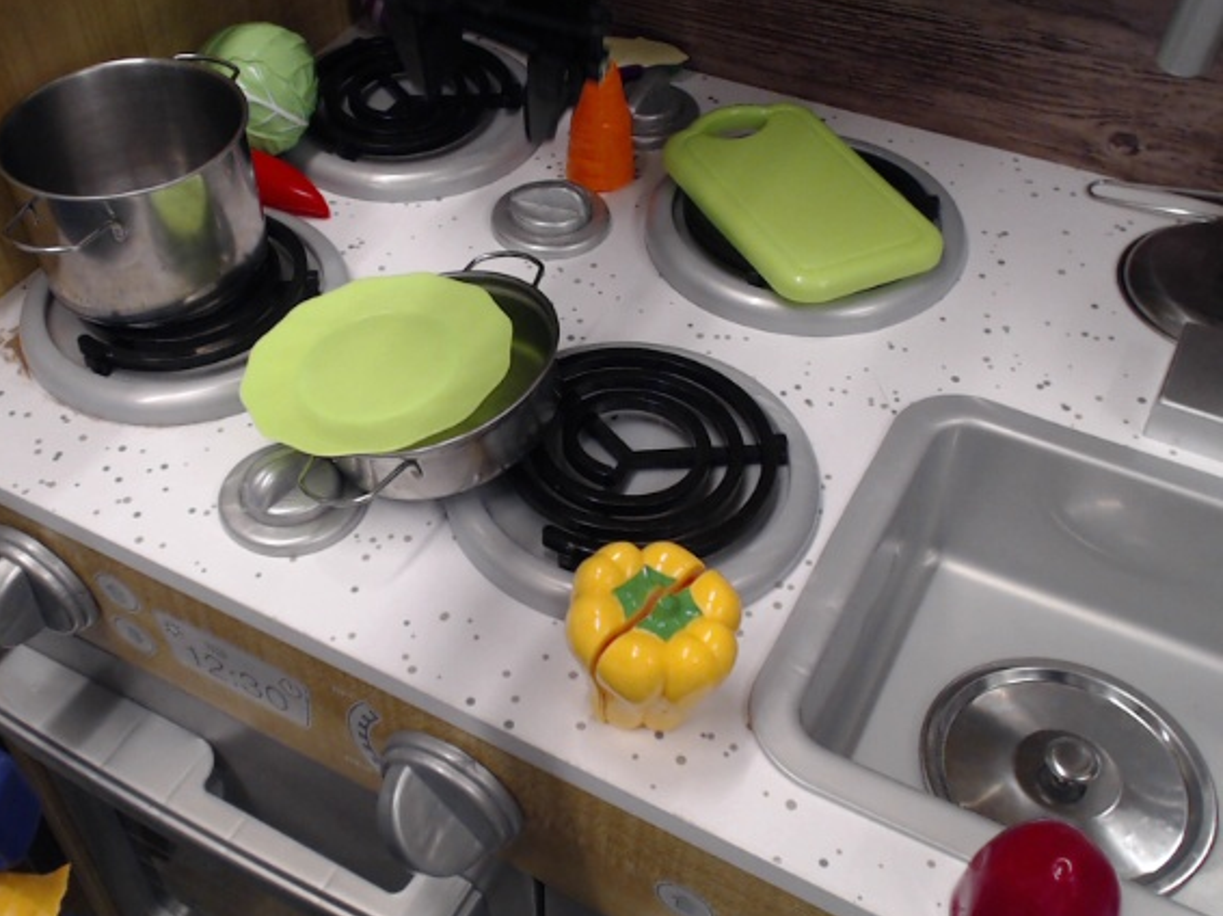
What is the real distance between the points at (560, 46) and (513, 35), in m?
0.022
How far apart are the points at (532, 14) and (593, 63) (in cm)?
3.0
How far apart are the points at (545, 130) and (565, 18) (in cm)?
5.5
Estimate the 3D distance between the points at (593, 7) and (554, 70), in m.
0.026
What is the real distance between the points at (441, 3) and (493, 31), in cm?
2.3
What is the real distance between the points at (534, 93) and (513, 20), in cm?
2.8
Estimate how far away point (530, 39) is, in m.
0.496
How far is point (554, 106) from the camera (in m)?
0.506
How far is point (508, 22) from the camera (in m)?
0.500
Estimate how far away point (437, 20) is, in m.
0.528
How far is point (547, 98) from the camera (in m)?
0.502
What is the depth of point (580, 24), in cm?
47.6
